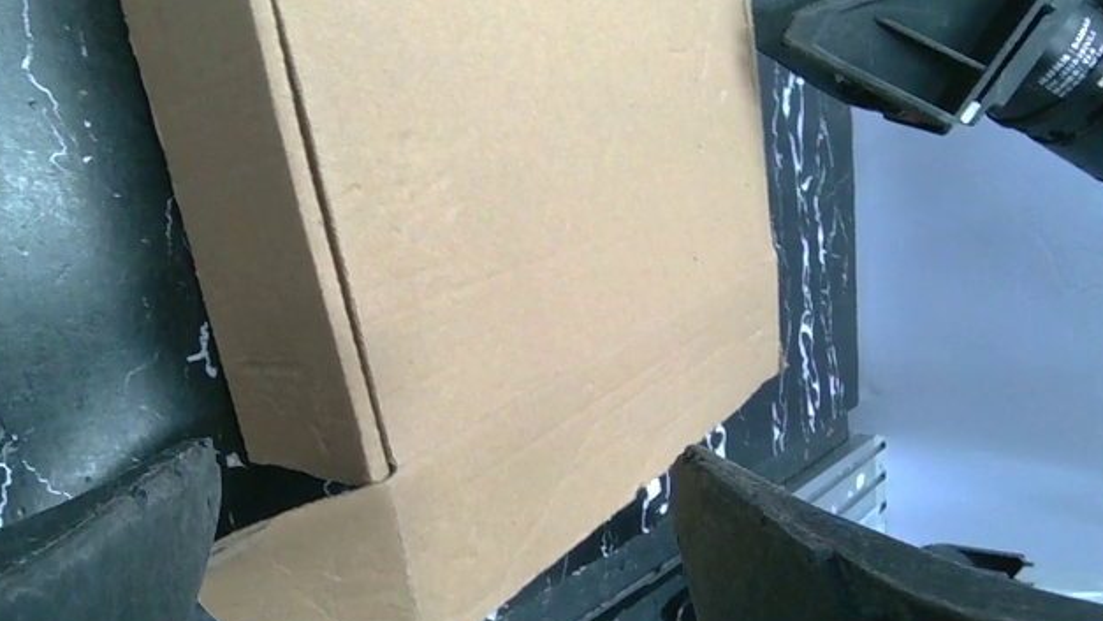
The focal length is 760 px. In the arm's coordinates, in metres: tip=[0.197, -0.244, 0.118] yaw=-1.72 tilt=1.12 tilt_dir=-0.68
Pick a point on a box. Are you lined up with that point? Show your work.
Box: at (460, 122)
Where the gripper would land if it went straight down: (184, 433)
Error right in the picture ≈ 0.047 m
Error up in the picture ≈ 0.087 m
Picture right, in the arm's axes = (cos(yaw), sin(yaw)) = (cos(-1.72), sin(-1.72)) = (-0.149, -0.989)
Picture up, in the arm's axes = (-sin(yaw), cos(yaw)) = (0.989, -0.149)
Move = error right · picture right + error up · picture up = 0.047 · (-0.149, -0.989) + 0.087 · (0.989, -0.149) = (0.079, -0.059) m
New position = tip + move = (0.197, -0.244) + (0.079, -0.059) = (0.276, -0.303) m
Distance to move = √(0.079² + (-0.059)²) = 0.099 m
Lined up (within 0.02 m)? 0.099 ≥ 0.02, so no
